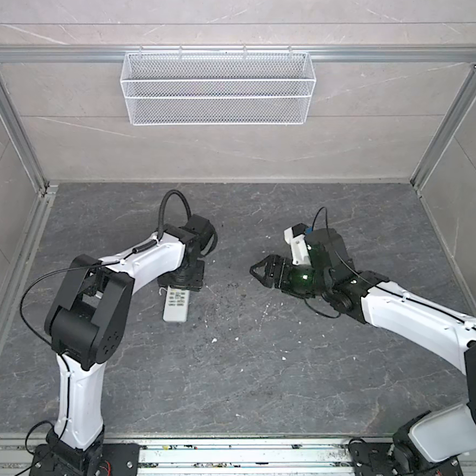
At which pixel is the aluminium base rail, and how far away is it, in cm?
(252, 464), 76.8 cm
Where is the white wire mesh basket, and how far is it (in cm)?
(161, 94), 89.6 cm
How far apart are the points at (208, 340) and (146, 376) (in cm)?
15.6
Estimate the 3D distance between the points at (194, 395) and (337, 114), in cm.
79.7
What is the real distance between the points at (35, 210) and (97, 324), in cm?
82.8
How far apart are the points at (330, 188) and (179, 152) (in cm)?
47.7
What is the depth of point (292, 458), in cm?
76.8
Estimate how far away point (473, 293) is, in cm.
104.1
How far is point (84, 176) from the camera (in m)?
1.250
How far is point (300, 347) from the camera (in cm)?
90.2
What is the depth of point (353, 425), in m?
0.800
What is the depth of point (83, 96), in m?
1.034
